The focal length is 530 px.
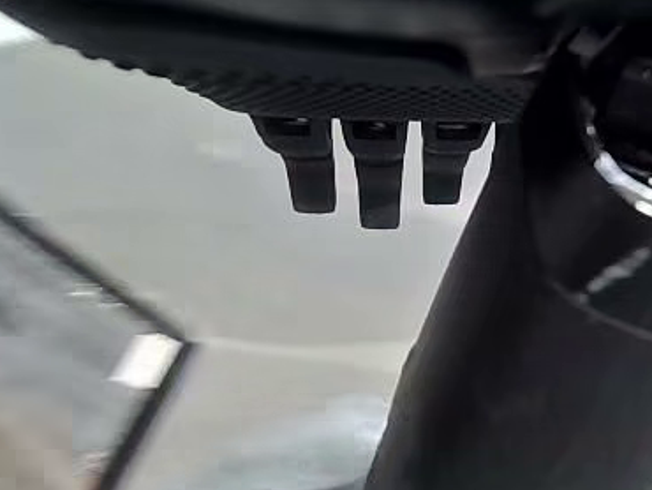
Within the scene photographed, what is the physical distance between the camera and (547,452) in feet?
0.23

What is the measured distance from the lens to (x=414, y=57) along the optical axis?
5.9 centimetres

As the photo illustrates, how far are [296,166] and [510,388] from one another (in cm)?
8.9

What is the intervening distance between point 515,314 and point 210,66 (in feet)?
0.16

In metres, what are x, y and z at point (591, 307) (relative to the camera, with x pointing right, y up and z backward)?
(0.031, -0.008, -0.059)

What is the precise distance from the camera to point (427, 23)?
0.178ft

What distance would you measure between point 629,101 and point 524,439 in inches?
1.88

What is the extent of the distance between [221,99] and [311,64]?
0.02 metres

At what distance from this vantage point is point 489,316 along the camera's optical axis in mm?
70

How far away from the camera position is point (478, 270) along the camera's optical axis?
72 millimetres

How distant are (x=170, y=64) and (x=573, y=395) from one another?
65 millimetres

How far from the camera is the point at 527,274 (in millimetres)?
63

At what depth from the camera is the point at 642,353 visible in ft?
0.19

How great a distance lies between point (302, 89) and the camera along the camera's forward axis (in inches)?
2.97

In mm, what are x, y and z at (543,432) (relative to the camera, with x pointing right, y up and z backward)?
(29, -26, -70)

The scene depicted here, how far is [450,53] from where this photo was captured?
58 mm

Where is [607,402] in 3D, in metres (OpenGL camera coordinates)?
(0.035, -0.020, -0.063)
